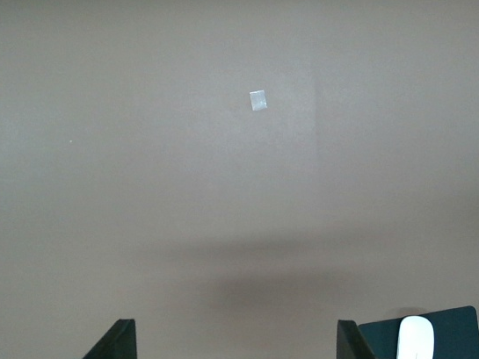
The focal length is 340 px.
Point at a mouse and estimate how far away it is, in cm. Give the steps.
Location: (415, 351)
Endpoints: (397, 345), (433, 348)
Span in pixels = sqrt((433 - 397)**2 + (348 - 345)**2) = 36 px
Real span ~ 5.9 cm
Depth = focal length * real span / span in pixels = 340 * 5.9 / 36 = 55.7 cm
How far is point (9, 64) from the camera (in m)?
0.558
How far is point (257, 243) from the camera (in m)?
0.580
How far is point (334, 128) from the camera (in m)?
0.548
